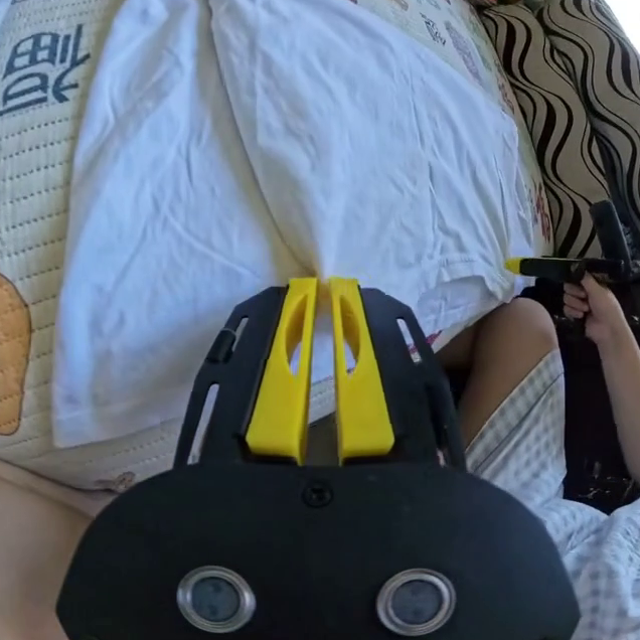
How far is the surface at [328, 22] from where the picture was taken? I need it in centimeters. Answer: Roughly 14.7 cm
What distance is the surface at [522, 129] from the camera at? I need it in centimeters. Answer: Roughly 50.9 cm
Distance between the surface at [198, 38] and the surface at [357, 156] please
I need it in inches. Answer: Roughly 5.4 in
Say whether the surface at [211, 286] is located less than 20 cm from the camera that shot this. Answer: Yes
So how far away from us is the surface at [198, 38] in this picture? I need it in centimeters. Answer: Roughly 10.6 cm
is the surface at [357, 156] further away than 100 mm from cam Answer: Yes
